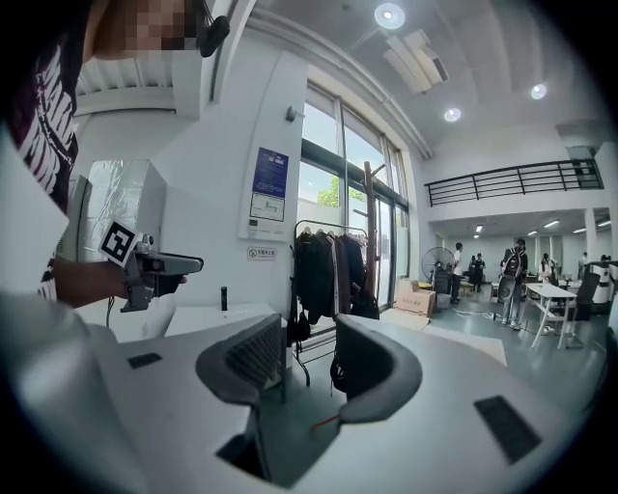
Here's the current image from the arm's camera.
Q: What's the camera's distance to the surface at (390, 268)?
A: 3.0 m.
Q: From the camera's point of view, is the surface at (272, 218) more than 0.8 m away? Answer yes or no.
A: Yes.
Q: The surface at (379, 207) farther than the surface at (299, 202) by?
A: 1.0 m.
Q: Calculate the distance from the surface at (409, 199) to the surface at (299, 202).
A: 3.5 m.
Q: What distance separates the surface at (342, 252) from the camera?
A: 1.3 m.
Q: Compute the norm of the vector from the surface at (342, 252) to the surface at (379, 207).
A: 2.1 m.
